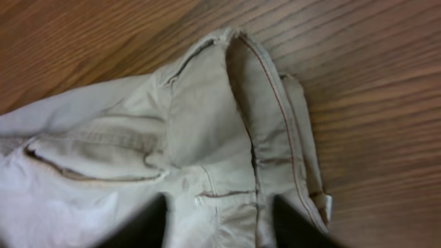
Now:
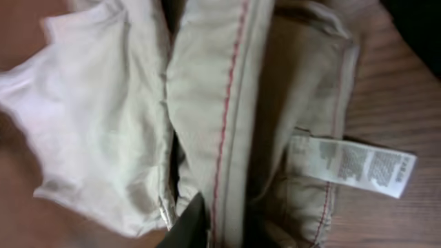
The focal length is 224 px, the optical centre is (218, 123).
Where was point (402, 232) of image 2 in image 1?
out of view
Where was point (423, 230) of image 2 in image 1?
out of view
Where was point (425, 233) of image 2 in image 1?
out of view
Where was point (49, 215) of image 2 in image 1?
out of view
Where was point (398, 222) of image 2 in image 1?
out of view
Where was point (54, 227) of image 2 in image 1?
out of view
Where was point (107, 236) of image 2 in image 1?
out of view
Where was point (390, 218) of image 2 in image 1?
out of view
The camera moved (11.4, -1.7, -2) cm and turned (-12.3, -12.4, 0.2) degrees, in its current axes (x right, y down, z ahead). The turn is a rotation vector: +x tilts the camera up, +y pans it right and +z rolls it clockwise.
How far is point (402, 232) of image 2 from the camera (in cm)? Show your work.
Same point in image 1: out of view, so can't triangulate
Depth by eye: about 16.9 cm
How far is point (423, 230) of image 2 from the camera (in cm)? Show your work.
Same point in image 1: out of view, so can't triangulate
Depth by eye: about 16.1 cm
